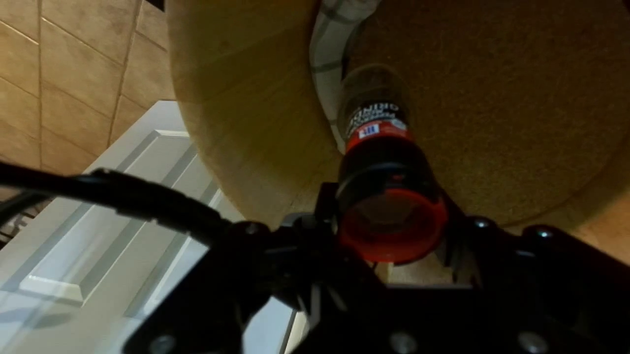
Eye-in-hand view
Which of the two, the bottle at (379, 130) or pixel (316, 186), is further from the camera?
Looks like pixel (316, 186).

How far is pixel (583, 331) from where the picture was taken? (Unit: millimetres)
Around 111 mm.

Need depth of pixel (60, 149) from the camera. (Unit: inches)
It's about 58.5 in away.

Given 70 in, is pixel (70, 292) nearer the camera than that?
yes

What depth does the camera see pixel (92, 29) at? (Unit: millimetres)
Around 1075 mm.

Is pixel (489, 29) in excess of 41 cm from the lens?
no

